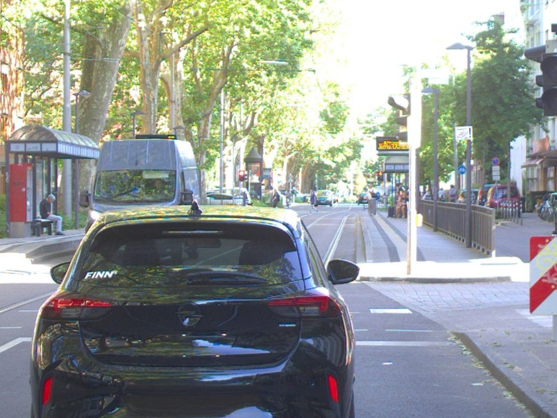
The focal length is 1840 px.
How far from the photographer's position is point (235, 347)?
906 centimetres

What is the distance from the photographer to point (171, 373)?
29.6 feet

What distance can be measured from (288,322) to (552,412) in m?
3.98

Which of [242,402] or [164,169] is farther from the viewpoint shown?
[164,169]

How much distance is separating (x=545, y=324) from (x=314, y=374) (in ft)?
41.0

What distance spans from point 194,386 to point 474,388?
19.7ft

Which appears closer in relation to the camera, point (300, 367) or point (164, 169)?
point (300, 367)

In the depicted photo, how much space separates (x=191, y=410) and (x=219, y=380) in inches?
8.0

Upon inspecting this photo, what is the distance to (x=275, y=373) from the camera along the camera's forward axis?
903 centimetres

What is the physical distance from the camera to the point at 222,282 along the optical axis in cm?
910

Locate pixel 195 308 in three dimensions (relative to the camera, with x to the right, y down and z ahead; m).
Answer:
(-0.41, 0.48, 9.00)

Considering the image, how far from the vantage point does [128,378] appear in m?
8.98

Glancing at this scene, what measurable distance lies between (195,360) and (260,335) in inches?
13.3

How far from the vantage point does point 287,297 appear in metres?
9.04

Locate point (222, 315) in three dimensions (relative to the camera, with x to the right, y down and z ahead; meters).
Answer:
(-0.27, 0.52, 9.06)

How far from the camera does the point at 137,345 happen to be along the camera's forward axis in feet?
29.5

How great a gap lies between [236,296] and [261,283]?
15 cm

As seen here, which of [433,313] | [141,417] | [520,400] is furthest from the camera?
[433,313]

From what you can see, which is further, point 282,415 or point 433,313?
point 433,313

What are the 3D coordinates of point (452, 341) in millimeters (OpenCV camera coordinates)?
(1810, 1364, 19126)

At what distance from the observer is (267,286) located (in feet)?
30.2

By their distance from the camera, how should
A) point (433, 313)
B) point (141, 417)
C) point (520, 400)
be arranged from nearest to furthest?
point (141, 417)
point (520, 400)
point (433, 313)

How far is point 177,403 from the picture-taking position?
8.95m
